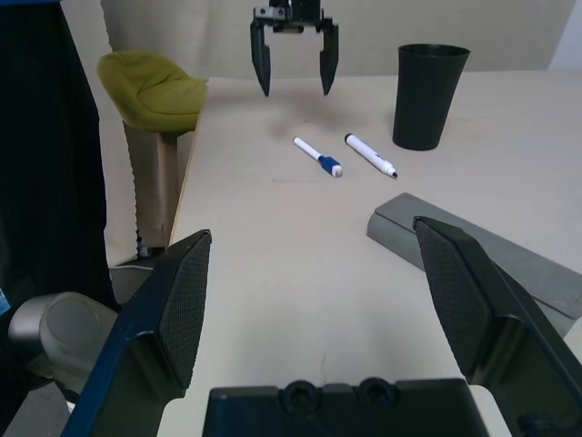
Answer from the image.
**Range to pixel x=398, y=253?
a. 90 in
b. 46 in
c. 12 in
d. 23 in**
c

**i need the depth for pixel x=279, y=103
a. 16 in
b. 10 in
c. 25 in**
c

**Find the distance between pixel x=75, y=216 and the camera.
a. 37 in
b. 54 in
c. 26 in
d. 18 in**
c

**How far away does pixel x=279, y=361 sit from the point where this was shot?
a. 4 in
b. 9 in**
b

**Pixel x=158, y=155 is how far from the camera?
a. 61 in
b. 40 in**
b

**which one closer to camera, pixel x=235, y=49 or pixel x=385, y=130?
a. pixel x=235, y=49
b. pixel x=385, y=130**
b

